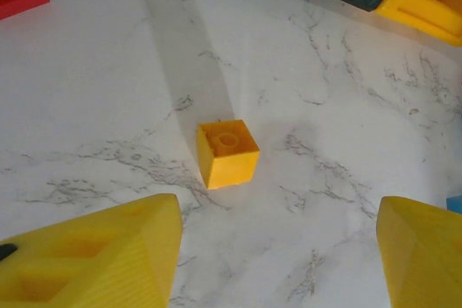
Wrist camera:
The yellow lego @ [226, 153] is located 11.7 centimetres from the end effector's fingertips.
